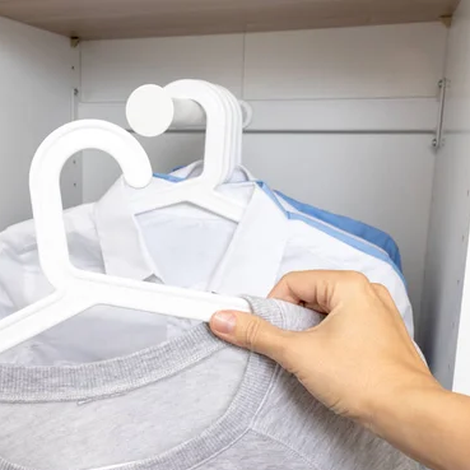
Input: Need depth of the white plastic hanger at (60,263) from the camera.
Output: 69.7 cm
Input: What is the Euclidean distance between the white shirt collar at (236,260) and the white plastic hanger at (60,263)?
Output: 25.1 cm
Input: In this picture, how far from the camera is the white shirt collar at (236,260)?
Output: 89.8 cm
